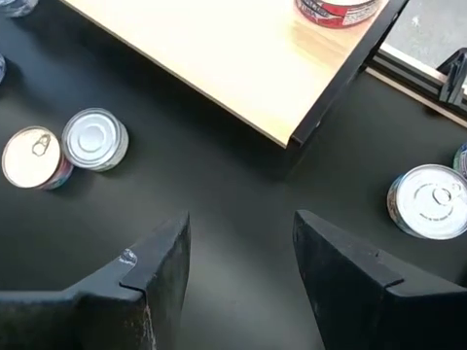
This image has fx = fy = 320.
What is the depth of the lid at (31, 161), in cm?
45.1
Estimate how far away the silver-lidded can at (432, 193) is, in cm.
37.6
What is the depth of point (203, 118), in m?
0.462
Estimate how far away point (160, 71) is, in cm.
48.7
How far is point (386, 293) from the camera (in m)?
0.058
